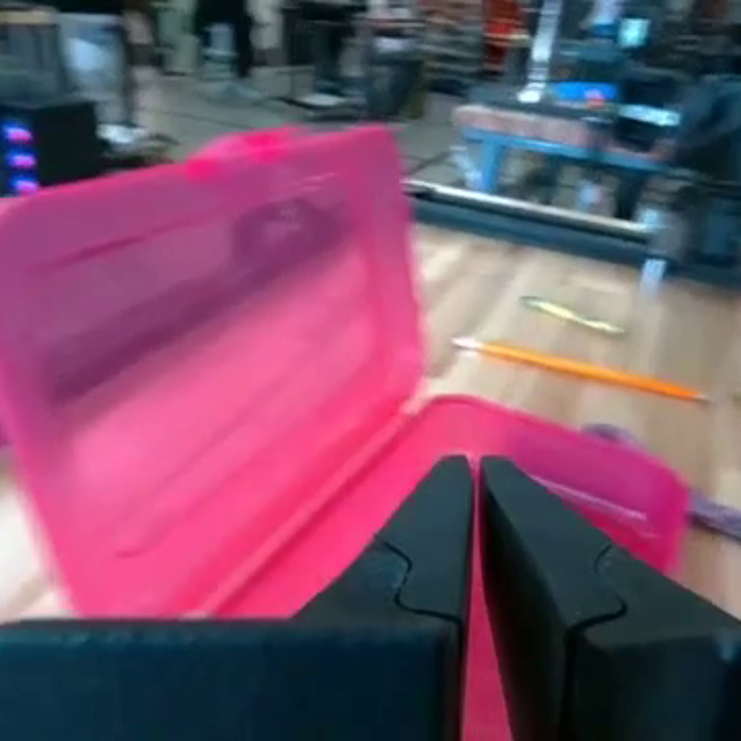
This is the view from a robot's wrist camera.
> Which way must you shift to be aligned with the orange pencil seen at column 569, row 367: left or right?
right
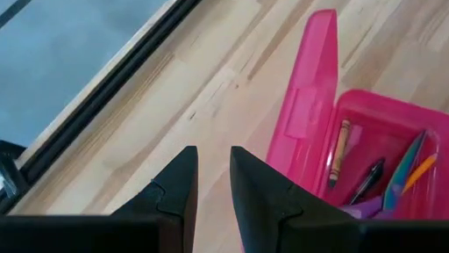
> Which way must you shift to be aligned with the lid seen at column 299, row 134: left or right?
right
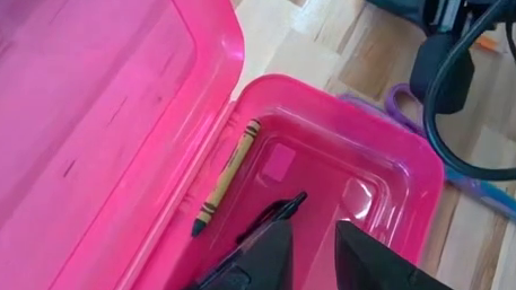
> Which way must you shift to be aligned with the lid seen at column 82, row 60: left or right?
left
